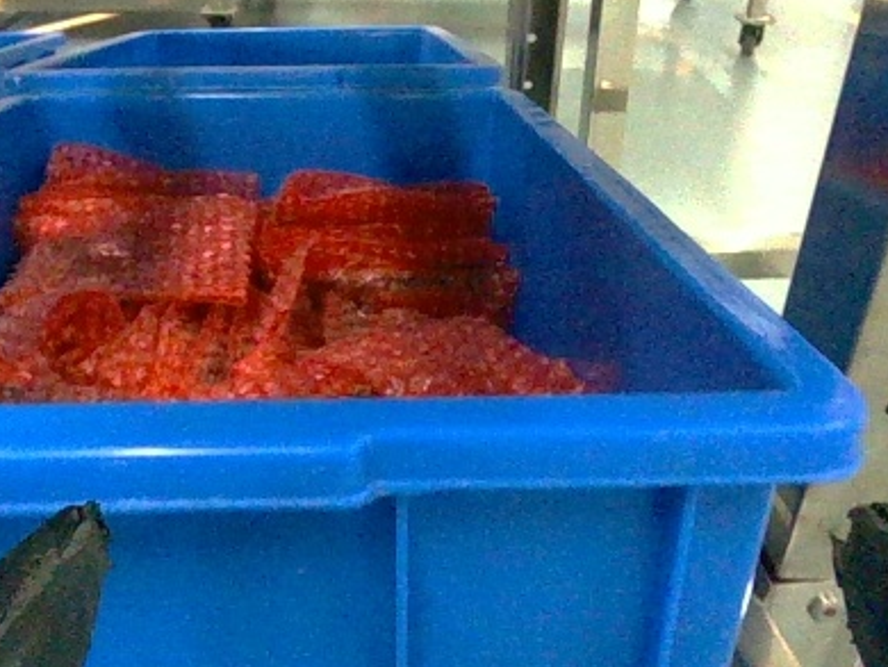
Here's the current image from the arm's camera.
forward distance from the jaw tips along the gripper's pointing direction to the large blue bin at column 397, row 622 (millimeters): 76
in-plane offset from the tool axis to the large blue bin at column 397, row 622 (millimeters; positive means right and up): (-7, -101)
